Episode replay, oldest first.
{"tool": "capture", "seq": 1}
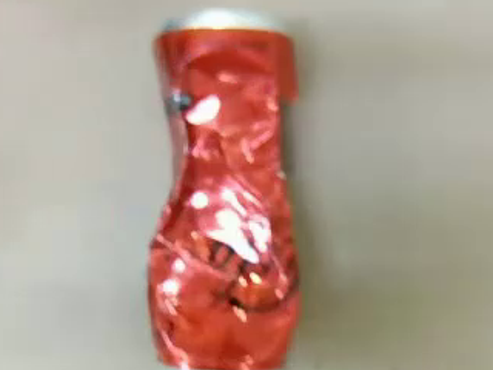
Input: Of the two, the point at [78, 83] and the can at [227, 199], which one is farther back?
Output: the point at [78, 83]
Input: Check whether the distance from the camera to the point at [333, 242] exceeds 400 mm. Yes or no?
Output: no
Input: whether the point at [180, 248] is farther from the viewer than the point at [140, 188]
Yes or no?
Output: no
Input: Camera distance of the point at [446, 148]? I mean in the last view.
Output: 219 mm
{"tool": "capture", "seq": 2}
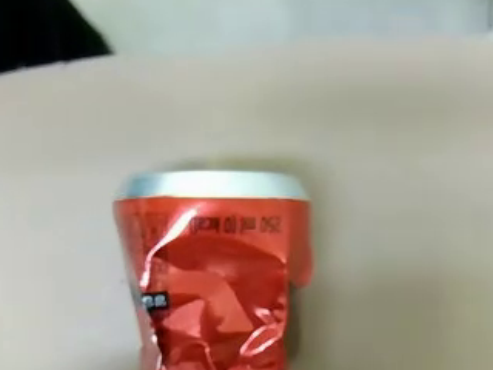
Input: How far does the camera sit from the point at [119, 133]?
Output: 172 mm
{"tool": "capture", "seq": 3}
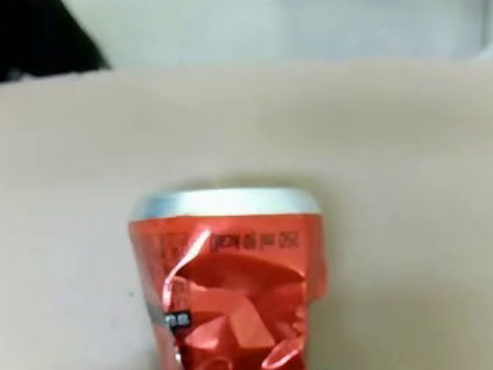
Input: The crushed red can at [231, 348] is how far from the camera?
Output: 124 mm
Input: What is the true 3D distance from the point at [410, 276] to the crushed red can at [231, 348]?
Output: 70 mm
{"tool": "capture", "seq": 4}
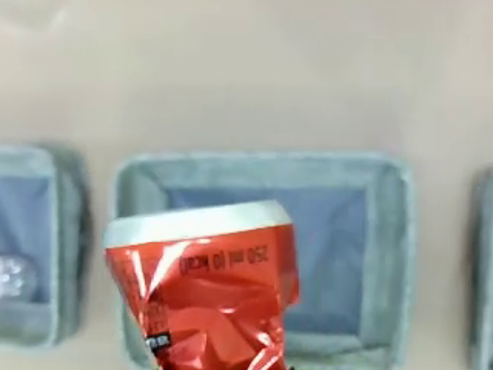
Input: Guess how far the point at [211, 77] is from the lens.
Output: 606 mm
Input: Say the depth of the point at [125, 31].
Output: 616 mm
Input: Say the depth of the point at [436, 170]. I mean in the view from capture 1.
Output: 220 mm
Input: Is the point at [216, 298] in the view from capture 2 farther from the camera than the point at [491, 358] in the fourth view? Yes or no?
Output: no
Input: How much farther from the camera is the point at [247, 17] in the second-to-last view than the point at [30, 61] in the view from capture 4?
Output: 457 mm
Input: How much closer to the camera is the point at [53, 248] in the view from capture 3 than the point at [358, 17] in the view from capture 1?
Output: 49 mm
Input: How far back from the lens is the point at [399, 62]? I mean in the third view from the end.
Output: 168 mm
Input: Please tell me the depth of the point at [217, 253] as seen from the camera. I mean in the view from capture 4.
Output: 139 mm
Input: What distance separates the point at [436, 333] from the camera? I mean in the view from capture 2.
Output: 164 mm
